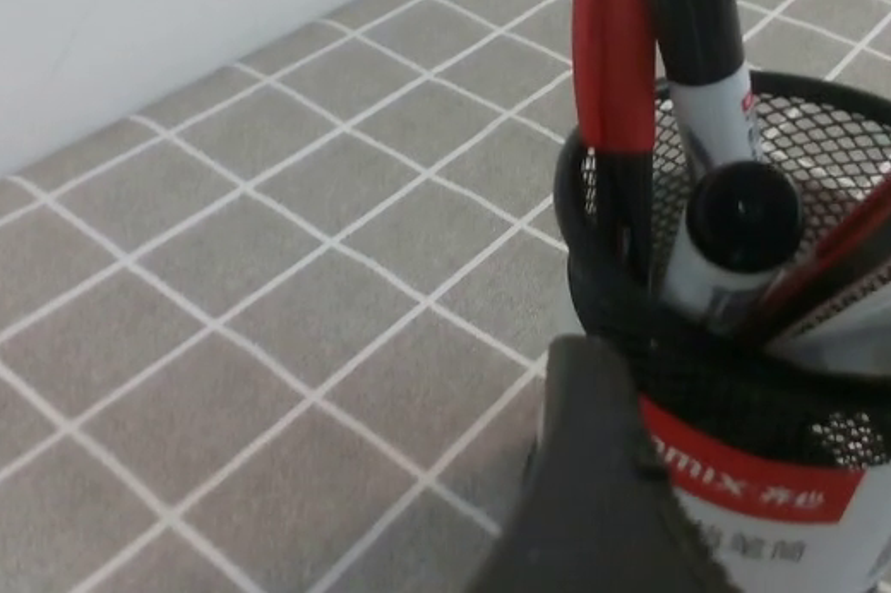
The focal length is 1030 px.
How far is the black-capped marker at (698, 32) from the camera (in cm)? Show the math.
True size ≈ 1.5 cm
Endpoints: (658, 43), (739, 23)
Apparent size = √((739 − 658)² + (43 − 23)²) = 83 px
Depth = focal length × true size ÷ apparent size = 1030 × 1.5 ÷ 83 = 18.6 cm
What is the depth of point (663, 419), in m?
0.179
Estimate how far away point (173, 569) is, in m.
0.237
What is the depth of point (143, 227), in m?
0.324
